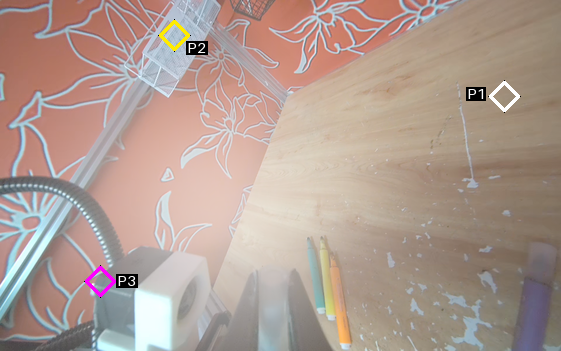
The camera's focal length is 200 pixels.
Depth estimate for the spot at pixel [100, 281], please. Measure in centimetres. Maybe 9.6 cm.
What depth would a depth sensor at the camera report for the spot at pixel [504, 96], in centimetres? About 26.7 cm.
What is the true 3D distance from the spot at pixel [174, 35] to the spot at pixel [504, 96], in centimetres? roughly 63.9 cm
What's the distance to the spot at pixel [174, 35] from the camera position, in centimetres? Around 48.6 cm.
